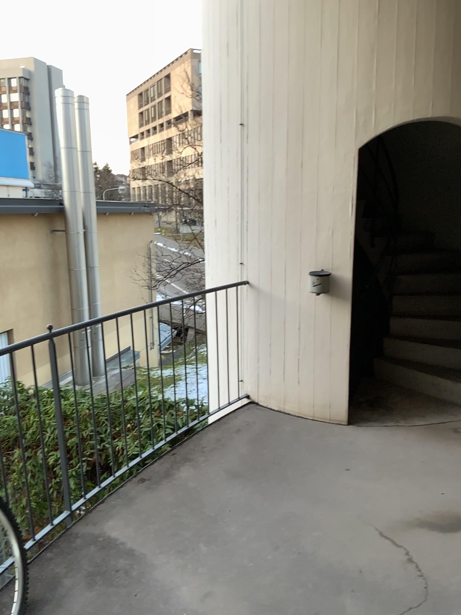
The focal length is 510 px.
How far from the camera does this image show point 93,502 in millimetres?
2783

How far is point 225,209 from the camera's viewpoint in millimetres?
4133

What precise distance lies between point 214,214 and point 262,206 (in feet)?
1.82

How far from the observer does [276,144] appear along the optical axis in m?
3.71

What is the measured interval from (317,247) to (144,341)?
4.64 feet

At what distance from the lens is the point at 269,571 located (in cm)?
229

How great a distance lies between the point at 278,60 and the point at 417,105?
1018 millimetres

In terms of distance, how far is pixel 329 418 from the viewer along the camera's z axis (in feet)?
12.5

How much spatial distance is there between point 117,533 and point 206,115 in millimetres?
3376

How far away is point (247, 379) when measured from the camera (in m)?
4.23

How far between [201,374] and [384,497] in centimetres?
152

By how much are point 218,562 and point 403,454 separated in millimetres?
1566

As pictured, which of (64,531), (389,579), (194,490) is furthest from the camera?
(194,490)

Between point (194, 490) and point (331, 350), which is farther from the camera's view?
point (331, 350)

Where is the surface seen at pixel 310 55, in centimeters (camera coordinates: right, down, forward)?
(55, -168, 348)

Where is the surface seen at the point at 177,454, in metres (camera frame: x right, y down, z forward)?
(-0.34, 1.00, 3.33)

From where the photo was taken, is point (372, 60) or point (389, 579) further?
point (372, 60)

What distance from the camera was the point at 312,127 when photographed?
355cm

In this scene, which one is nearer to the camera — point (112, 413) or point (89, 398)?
point (89, 398)

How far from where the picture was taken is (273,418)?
393 cm

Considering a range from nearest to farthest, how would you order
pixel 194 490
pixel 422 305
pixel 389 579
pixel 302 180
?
pixel 389 579, pixel 194 490, pixel 302 180, pixel 422 305

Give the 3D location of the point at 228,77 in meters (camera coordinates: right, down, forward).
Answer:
(-0.01, -1.76, 4.00)

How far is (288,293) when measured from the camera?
3.86 m
